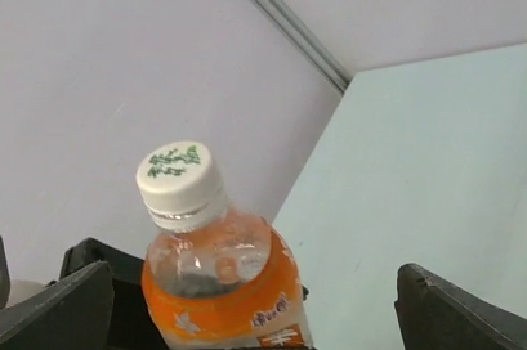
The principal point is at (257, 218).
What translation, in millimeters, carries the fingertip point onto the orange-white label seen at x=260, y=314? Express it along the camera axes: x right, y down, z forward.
(3, 25, 69)
